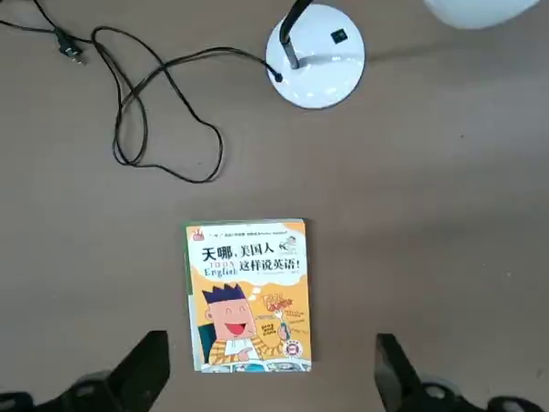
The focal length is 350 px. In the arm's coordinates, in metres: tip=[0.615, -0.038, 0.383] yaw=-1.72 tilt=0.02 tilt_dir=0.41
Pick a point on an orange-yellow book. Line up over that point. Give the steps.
Orange-yellow book: pixel (245, 266)
Where the gripper would land: (293, 229)
Gap right in the picture ≈ -0.073 m
Gap up in the picture ≈ -0.057 m
Picture right, in the arm's axes = (cos(yaw), sin(yaw)) = (cos(-1.72), sin(-1.72)) = (-0.149, -0.989)
Picture up, in the arm's axes = (-sin(yaw), cos(yaw)) = (0.989, -0.149)
Move = gap right × picture right + gap up × picture up = -0.073 × (-0.149, -0.989) + (-0.057) × (0.989, -0.149) = (-0.045, 0.081) m
Goal = tip + move = (0.615, -0.038) + (-0.045, 0.081) = (0.570, 0.043) m
Distance to move = √((-0.045)² + 0.081²) = 0.093 m
Lined up to begin with (within 0.02 m)? 0.093 ≥ 0.02, so no
